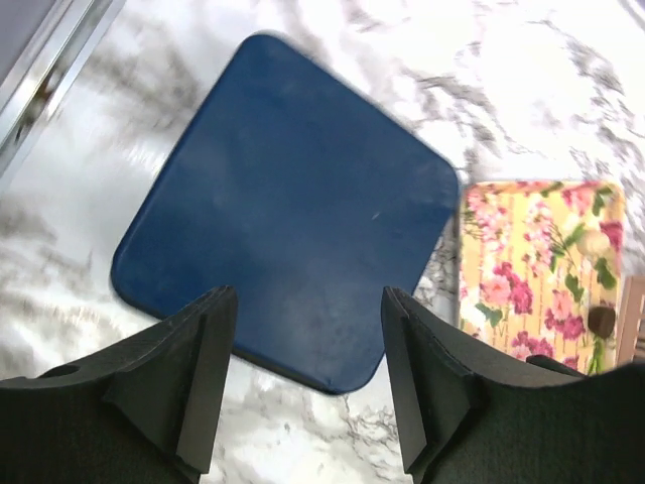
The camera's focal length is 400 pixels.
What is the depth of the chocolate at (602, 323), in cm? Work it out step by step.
Real size ≈ 3.5 cm
Endpoints: (602, 307), (602, 338)
Apparent size = 338 − 307 = 31 px
Distance = focal length × real size ÷ apparent size = 400 × 3.5 ÷ 31 = 45.2 cm
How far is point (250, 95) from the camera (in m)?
0.239
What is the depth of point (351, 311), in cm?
26.9
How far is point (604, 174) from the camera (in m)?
0.434
